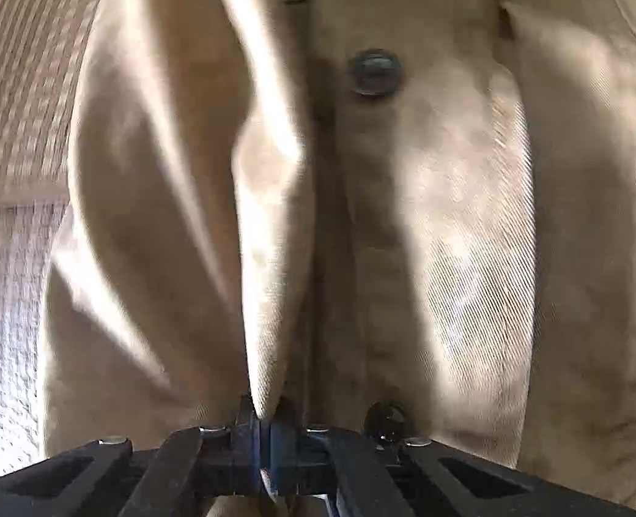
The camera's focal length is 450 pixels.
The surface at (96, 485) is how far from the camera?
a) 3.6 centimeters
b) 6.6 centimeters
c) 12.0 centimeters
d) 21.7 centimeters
b
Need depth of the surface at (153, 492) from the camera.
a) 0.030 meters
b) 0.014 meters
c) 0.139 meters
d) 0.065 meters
d
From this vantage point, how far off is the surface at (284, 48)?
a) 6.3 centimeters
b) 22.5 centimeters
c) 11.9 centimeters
c
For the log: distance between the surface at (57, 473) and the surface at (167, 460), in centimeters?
2.2 centimeters.
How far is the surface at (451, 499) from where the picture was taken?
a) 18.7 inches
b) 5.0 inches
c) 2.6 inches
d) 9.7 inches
c
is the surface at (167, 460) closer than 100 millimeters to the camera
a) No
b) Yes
b
